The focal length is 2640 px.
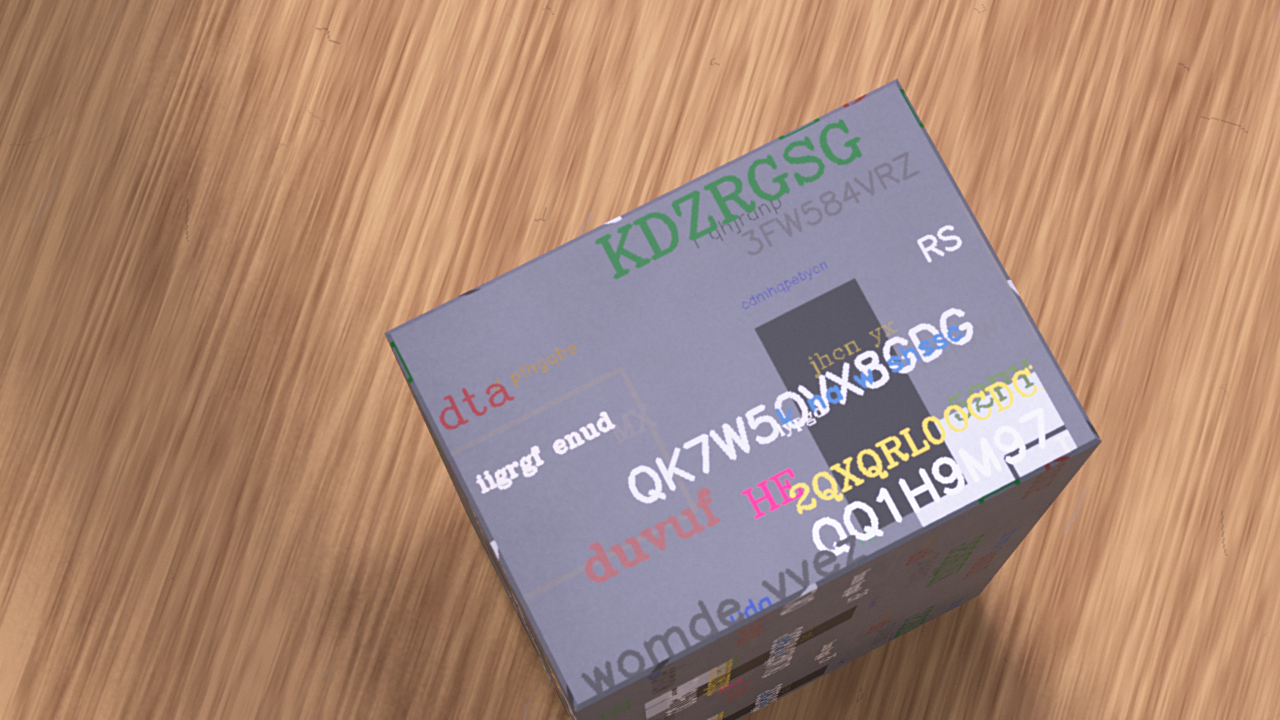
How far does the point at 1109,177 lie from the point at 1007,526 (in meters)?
0.157

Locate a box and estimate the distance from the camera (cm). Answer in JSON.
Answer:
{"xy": [750, 422], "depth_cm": 40.6}

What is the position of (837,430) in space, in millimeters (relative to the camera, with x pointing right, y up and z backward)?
(30, -11, -406)

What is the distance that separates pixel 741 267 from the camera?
1.351ft

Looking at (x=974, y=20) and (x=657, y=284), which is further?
(x=974, y=20)

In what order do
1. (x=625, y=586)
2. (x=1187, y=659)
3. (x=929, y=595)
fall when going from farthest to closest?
(x=1187, y=659) > (x=929, y=595) > (x=625, y=586)

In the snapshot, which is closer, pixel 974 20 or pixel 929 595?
pixel 929 595

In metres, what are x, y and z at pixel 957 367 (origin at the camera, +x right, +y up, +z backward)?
(0.049, -0.001, -0.408)

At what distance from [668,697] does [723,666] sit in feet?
0.037

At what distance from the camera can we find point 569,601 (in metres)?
0.400

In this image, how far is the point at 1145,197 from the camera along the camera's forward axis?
591 mm

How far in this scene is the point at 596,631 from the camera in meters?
0.399

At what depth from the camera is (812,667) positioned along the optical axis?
1.748ft

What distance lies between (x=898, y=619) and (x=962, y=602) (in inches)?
1.71

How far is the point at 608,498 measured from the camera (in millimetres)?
404

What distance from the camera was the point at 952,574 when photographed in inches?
19.38

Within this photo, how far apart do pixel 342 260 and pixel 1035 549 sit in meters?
0.166

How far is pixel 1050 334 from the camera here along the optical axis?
0.584 metres
